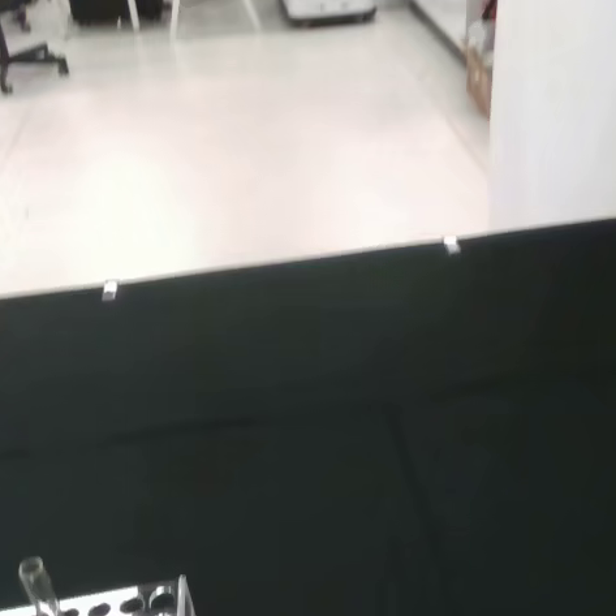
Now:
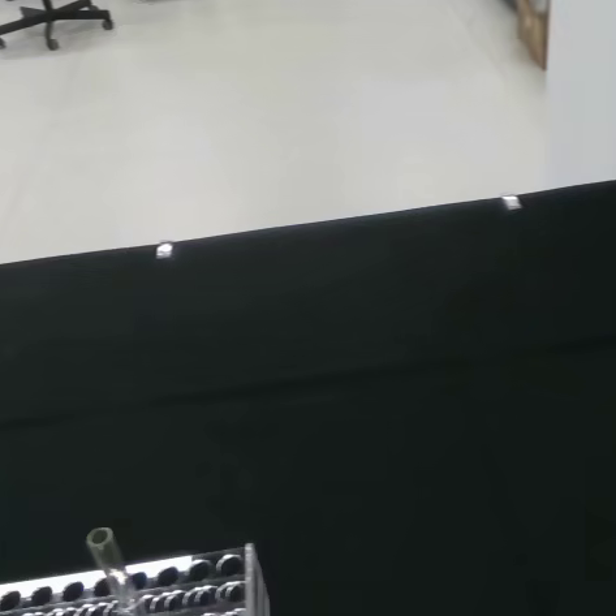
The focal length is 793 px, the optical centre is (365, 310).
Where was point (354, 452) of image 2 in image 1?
[293, 487]
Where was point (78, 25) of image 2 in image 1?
[34, 69]
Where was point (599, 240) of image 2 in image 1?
[534, 282]
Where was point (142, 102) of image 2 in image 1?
[96, 146]
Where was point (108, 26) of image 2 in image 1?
[64, 71]
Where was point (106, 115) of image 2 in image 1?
[59, 158]
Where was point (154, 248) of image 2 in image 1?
[100, 287]
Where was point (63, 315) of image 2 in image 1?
[4, 354]
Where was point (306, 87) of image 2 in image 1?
[261, 134]
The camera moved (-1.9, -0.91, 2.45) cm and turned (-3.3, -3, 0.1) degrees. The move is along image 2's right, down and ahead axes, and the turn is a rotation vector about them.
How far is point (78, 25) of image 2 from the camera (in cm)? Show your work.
Match in image 1: (34, 69)
Lens distortion: small
Without the rotation = (34, 69) rotated by (3.3, 3, -0.1) degrees = (76, 24)
Disparity in x = 76 - 78 = -2 px, too small to triangulate
Depth ≈ 423.8 cm
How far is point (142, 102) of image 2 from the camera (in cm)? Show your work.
Match in image 1: (96, 146)
Lens distortion: small
Without the rotation = (96, 146) rotated by (3.3, 3, -0.1) degrees = (138, 101)
Disparity in x = 138 - 142 = -4 px, too small to triangulate
Depth ≈ 333.6 cm
